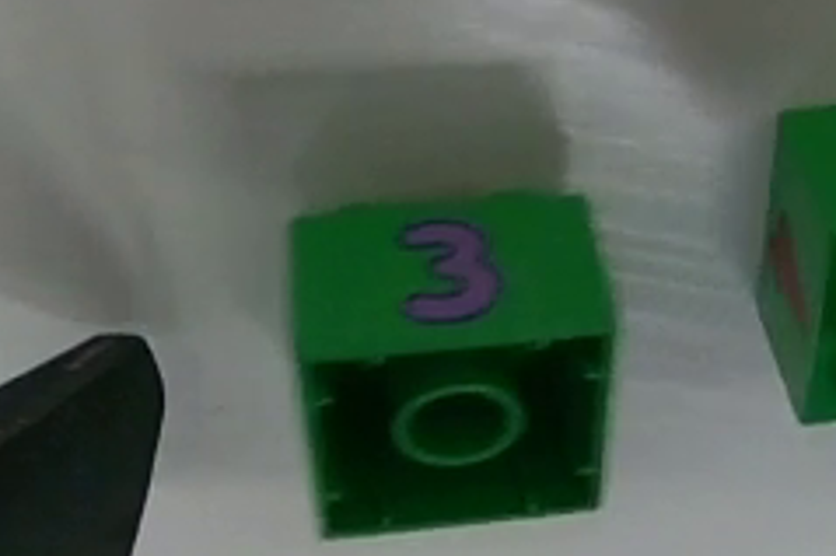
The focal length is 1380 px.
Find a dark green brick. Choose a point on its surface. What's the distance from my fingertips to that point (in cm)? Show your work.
Where the fingertips would meet: at (489, 376), depth ≈ 14.9 cm
Dark green brick: at (449, 316), depth ≈ 13.5 cm
Forward = object depth - fingertip depth = 13.5 - 14.9 = -1.4 cm
Right of the fingertips ≈ -0.3 cm
Down from the fingertips ≈ -0.7 cm
Distance = √(forward² + right² + down²) = √((-1.4)² + (-0.3)² + (-0.7)²) = 1.6 cm
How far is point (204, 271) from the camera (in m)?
0.151
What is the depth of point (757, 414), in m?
0.184
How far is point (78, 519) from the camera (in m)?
0.127
